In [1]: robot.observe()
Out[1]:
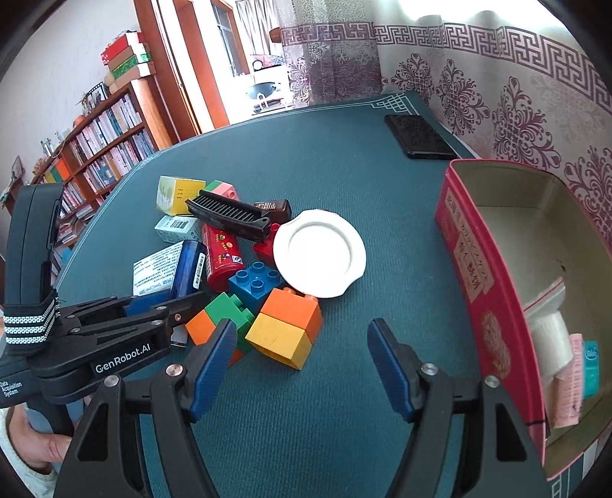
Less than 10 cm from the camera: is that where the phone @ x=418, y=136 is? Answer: Nope
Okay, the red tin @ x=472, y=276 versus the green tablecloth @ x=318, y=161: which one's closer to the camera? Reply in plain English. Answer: The red tin is nearer.
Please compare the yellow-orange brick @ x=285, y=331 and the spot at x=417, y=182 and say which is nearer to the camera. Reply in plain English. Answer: The closer one is the yellow-orange brick @ x=285, y=331.
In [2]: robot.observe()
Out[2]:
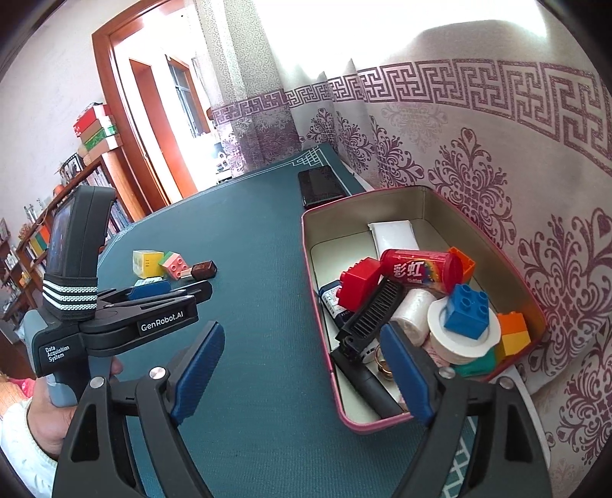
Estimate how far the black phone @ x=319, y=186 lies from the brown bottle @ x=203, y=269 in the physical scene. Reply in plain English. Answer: Close to 26.4 cm.
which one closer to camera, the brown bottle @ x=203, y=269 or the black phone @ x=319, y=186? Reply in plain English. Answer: The closer one is the brown bottle.
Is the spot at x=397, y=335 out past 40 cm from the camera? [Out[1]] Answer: Nope
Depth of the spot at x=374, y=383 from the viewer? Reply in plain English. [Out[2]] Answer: I'd say 15.8 cm.
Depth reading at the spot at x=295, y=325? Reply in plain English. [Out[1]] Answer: 13.2 cm or so.
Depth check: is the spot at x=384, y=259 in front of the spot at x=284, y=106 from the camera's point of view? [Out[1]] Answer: Yep
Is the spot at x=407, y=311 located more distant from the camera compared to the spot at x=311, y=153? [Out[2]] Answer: Nope
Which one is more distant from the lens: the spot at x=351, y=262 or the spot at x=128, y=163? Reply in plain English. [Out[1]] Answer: Looks like the spot at x=128, y=163.
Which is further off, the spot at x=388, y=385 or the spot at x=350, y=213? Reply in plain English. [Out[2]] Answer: It would be the spot at x=350, y=213.
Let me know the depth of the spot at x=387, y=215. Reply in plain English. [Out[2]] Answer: Maybe 30.5 cm.
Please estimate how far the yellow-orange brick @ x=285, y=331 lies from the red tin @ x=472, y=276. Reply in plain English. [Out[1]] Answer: Roughly 13.3 cm.
